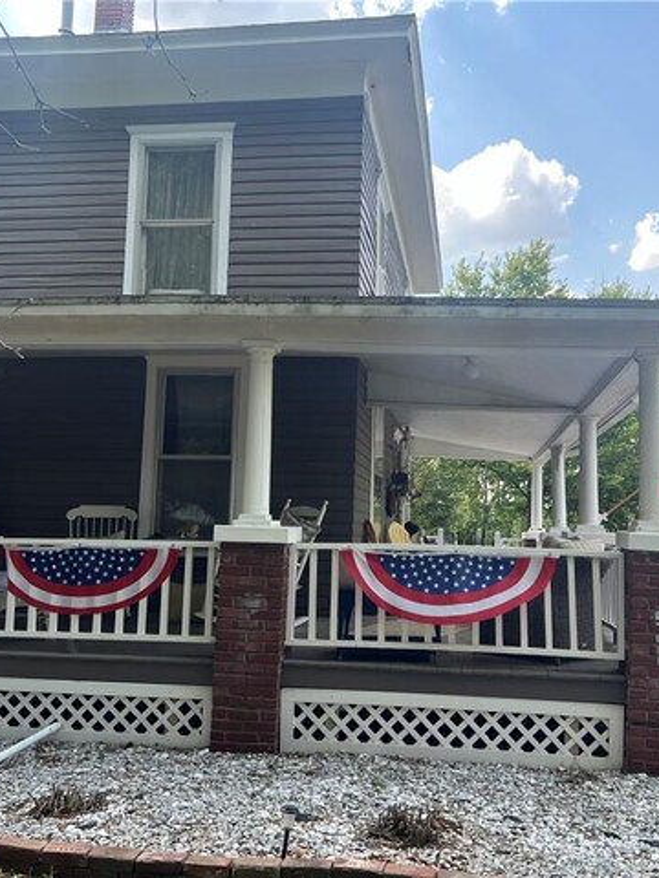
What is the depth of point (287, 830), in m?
3.86
